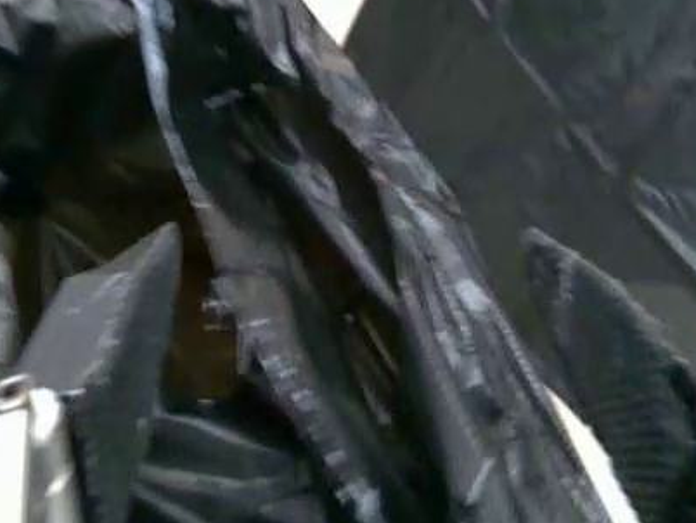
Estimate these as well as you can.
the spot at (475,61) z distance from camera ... 41.9 cm
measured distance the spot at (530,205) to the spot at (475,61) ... 8.8 cm
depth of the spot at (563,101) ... 39.4 cm
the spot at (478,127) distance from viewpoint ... 42.8 cm
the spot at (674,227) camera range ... 38.2 cm
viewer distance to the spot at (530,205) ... 42.0 cm
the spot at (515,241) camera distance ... 43.6 cm
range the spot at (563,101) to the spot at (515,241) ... 8.4 cm
